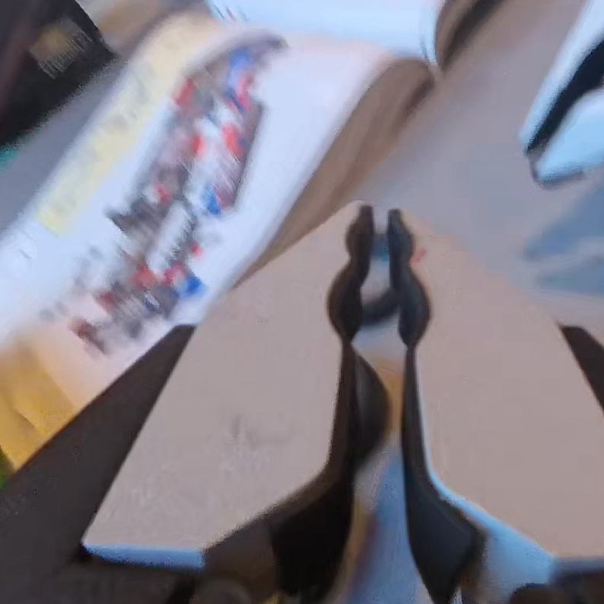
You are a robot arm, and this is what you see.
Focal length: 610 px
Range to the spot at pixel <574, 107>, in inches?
7.3
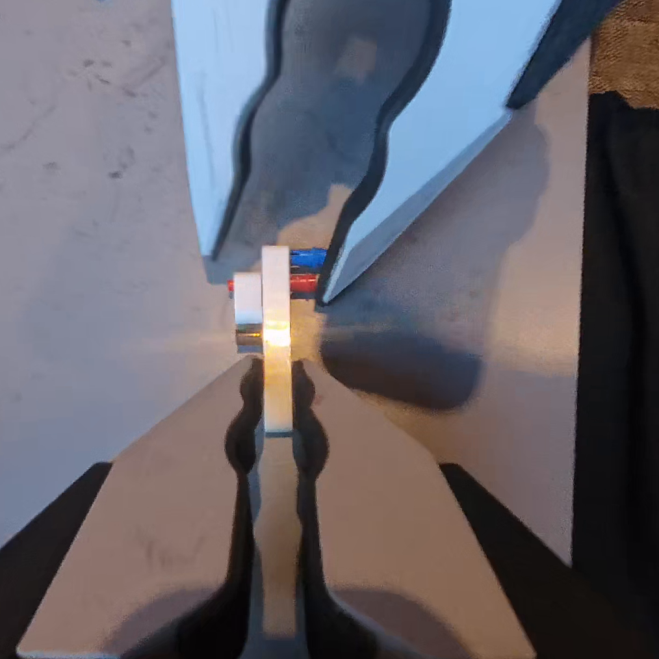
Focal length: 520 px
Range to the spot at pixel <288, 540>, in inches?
5.5
